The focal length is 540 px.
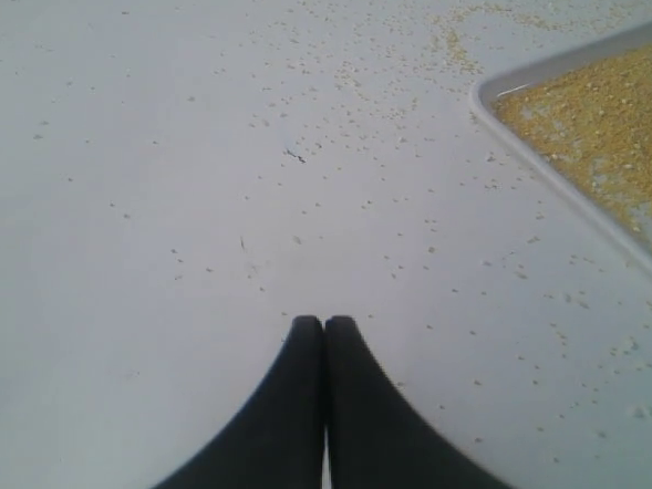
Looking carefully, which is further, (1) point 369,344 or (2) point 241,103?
(2) point 241,103

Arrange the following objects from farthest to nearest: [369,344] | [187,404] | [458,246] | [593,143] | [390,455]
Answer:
[593,143] → [458,246] → [369,344] → [187,404] → [390,455]

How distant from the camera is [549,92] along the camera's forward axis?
0.361m

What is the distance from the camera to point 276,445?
0.072m

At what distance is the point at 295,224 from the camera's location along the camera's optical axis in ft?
0.936

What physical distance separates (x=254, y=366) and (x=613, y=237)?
0.191m

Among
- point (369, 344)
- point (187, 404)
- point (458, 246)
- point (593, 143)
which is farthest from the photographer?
point (593, 143)

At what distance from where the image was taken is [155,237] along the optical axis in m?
0.274

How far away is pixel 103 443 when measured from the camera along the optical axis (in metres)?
0.216

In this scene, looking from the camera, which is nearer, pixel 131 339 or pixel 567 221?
pixel 131 339

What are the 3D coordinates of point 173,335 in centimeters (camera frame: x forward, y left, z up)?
(24.4, 6.8, -4.0)

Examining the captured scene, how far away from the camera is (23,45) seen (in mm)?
364

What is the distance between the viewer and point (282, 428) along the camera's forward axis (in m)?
0.076

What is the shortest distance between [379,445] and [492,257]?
22.3 centimetres

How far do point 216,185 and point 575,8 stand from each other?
33.5 cm

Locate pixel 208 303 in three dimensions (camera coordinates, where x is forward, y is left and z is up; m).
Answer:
(0.254, 0.054, -0.027)

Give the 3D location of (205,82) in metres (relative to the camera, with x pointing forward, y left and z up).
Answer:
(0.352, 0.079, 0.107)

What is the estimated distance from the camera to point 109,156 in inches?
12.04

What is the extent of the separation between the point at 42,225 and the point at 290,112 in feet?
0.510

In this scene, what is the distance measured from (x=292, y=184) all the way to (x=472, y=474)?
0.808ft

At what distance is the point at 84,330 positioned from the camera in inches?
9.56

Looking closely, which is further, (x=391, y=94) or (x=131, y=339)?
(x=391, y=94)
